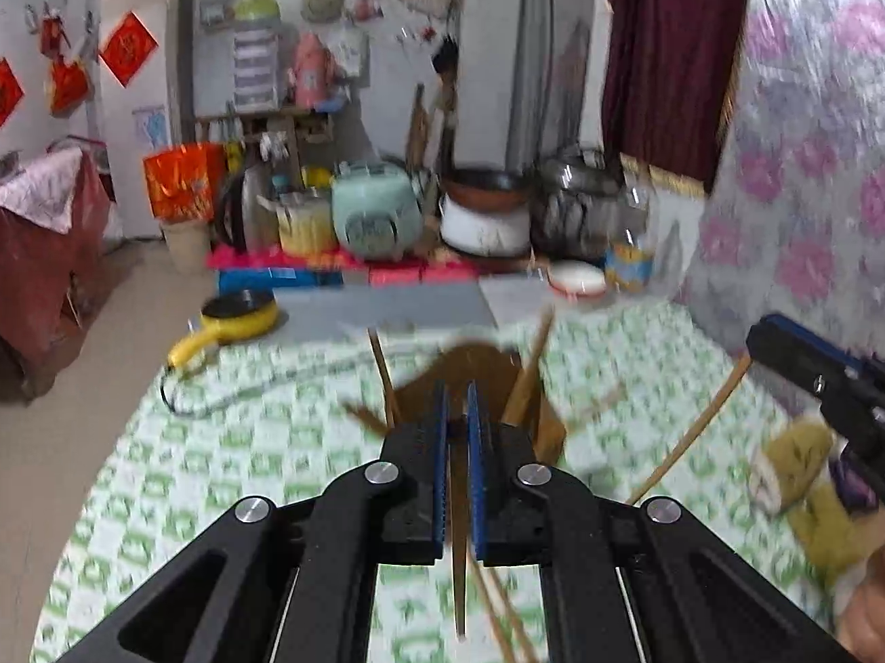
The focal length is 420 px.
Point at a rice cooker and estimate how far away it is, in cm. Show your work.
Position in the image: (375, 198)
Endpoints: (332, 211), (421, 211)
Size in the image = 421 - 332 = 89 px
Real size ~ 20.7 cm
Distance from the camera = focal length * real size / size in the image = 420 * 20.7 / 89 = 97.7 cm
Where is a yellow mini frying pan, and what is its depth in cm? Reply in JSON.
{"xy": [247, 313], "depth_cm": 67.2}
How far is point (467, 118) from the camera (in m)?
2.198
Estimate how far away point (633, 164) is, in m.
1.039
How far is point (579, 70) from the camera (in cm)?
212.5
